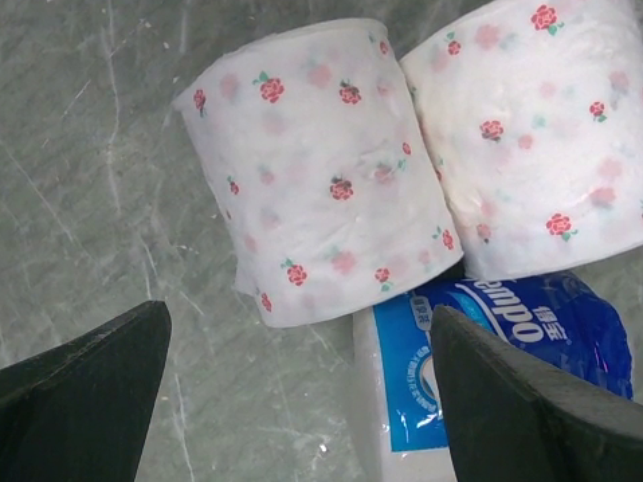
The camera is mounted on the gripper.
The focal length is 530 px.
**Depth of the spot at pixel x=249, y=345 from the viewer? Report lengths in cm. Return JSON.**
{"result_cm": 32.5}

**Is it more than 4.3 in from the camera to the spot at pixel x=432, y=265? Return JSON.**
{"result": true}

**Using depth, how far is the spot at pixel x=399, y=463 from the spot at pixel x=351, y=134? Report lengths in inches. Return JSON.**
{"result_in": 5.5}

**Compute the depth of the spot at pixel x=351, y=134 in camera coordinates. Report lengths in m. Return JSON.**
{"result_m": 0.212}

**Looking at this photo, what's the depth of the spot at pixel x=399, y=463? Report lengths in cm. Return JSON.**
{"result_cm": 22.1}

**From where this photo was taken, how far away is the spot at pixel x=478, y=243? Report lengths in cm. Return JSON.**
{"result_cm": 24.5}

